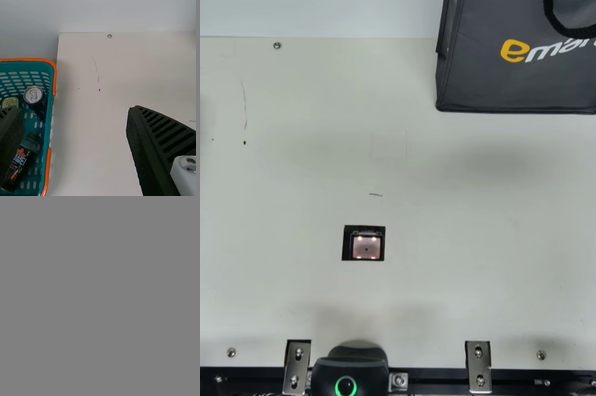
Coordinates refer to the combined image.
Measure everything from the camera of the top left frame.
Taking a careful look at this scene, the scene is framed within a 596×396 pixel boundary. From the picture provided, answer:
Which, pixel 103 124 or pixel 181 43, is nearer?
pixel 103 124

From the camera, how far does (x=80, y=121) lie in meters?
0.46

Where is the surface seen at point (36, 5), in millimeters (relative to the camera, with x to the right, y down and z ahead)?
(-178, -268, 501)

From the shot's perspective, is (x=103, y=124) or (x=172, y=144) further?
(x=103, y=124)

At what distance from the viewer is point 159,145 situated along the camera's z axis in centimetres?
8.4

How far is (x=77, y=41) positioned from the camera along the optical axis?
582mm

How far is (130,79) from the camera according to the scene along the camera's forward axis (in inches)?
20.50

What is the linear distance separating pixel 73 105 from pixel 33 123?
0.20 meters

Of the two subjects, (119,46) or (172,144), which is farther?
(119,46)

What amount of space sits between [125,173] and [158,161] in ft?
1.20

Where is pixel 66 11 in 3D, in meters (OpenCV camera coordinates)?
(-0.094, -0.260, 0.525)

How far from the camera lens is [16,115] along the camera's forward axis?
105 mm

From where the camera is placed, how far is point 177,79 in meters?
0.52

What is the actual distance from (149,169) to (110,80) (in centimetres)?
44.9

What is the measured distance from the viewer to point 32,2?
492mm

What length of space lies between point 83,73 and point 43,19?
0.709ft

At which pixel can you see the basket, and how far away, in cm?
(48, 120), 39.2 cm

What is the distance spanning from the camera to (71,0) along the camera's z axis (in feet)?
1.62
